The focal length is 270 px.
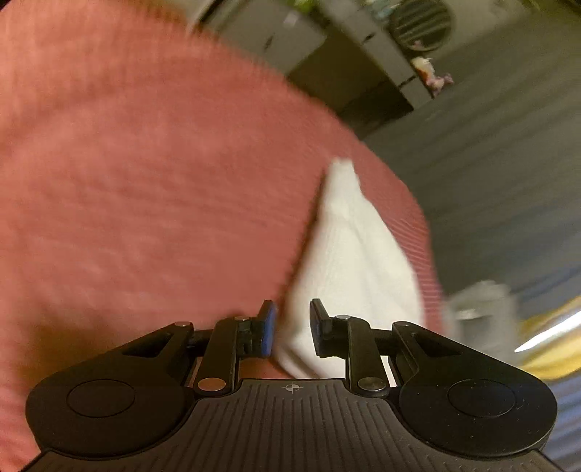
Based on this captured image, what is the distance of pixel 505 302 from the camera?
829mm

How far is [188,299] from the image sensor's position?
16.5 cm

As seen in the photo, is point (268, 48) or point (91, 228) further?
point (268, 48)

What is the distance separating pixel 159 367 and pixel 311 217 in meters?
0.250

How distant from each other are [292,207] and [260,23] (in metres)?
1.093

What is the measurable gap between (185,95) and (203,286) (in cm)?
18.5

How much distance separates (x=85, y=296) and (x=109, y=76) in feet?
0.607

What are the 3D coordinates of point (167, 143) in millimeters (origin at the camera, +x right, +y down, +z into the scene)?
(-96, -76, 195)

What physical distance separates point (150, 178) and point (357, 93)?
5.888ft

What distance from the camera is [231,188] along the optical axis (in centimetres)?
22.8

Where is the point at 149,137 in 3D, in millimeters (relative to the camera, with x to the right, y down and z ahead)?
(-107, -79, 184)

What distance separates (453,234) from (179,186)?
1.254m

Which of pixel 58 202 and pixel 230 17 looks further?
pixel 230 17

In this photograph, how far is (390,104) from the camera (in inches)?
59.39

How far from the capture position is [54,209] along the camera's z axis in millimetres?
117

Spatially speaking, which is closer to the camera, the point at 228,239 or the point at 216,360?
the point at 216,360

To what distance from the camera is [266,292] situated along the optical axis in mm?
213

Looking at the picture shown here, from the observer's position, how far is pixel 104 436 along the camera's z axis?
3.5cm

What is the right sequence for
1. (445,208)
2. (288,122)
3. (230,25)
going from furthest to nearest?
(445,208)
(230,25)
(288,122)

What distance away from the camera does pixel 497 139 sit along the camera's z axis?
0.959m

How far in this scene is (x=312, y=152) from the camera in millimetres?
367

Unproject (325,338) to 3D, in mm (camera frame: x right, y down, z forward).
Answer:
(16, 42, 108)

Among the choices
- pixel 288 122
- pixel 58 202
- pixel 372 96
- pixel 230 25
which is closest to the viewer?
pixel 58 202
